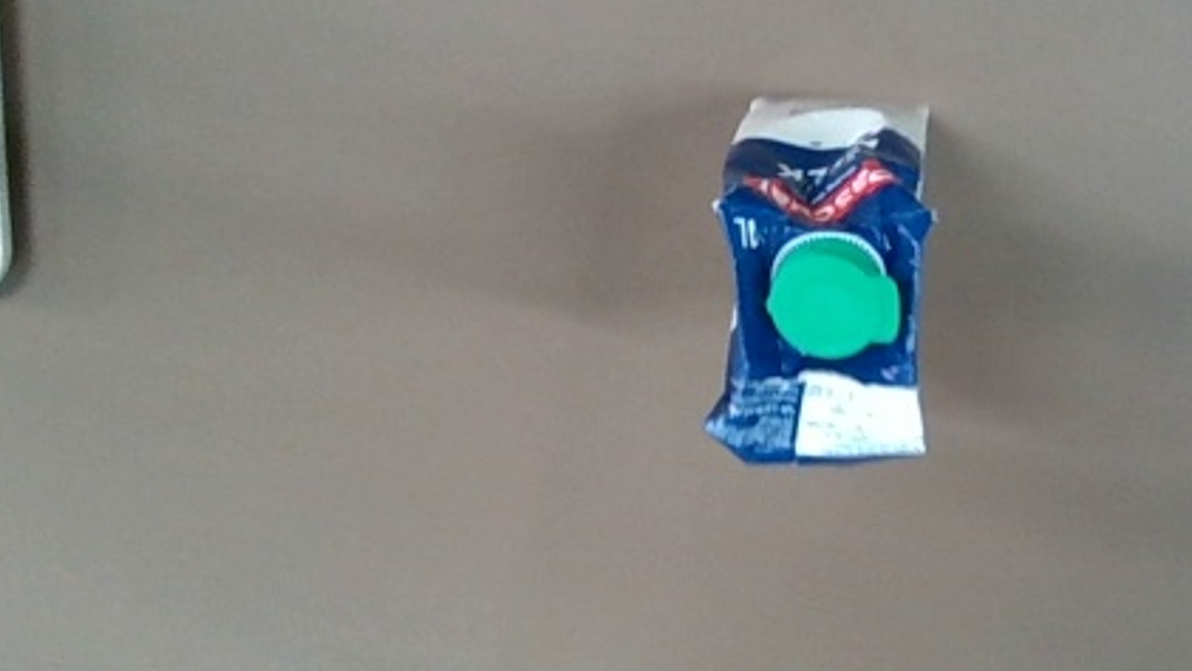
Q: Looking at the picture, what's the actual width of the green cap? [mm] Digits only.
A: 33
